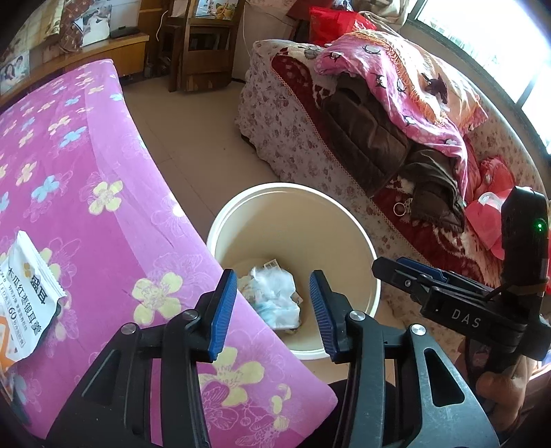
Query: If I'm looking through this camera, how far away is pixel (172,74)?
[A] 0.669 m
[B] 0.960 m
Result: [B] 0.960 m
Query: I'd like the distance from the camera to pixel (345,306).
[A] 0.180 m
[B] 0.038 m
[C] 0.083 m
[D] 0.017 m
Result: [C] 0.083 m
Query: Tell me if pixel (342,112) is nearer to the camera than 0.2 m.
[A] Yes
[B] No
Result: [B] No
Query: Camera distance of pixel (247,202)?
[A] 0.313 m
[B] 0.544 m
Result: [A] 0.313 m
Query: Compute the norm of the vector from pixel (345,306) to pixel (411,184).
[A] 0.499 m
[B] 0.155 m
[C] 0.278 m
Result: [A] 0.499 m
